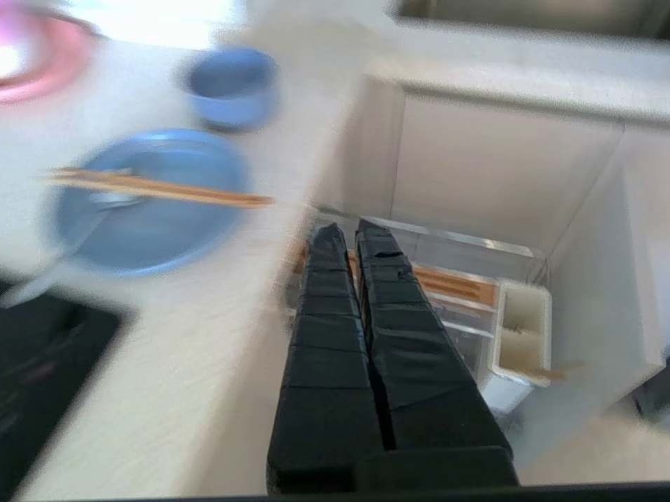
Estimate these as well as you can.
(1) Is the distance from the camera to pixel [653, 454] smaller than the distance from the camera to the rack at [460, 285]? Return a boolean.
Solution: False
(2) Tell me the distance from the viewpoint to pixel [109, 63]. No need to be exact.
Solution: 64 cm.
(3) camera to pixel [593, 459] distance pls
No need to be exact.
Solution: 108 cm.
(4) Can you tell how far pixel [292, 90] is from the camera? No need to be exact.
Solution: 58 cm.
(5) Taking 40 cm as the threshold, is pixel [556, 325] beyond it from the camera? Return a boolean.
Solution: True
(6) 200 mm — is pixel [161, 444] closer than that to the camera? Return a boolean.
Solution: False
